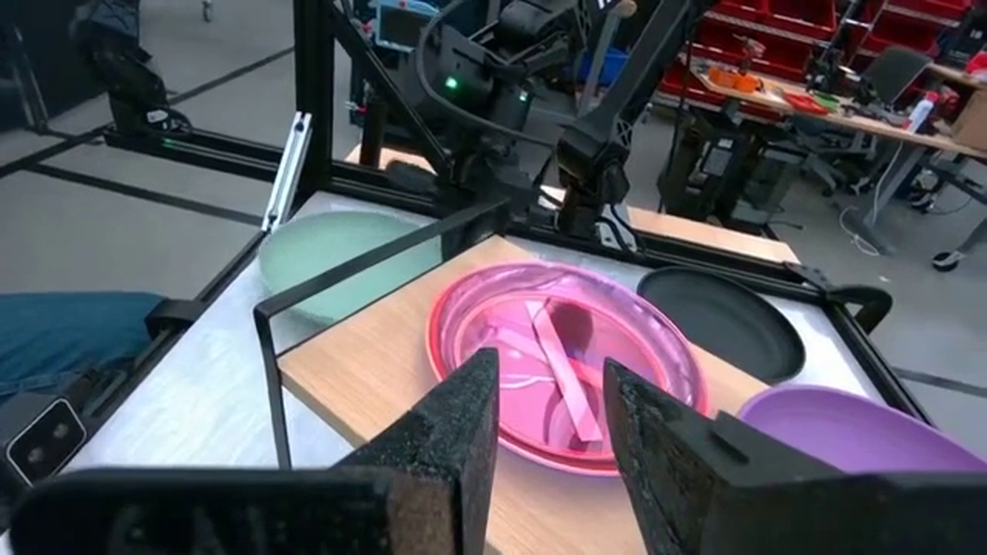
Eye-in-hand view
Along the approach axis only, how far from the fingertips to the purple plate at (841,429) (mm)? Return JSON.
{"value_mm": 111}

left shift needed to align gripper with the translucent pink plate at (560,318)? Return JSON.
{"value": false}

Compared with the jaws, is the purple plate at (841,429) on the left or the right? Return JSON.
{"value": "right"}

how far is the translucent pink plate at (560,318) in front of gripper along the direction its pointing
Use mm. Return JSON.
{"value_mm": 179}

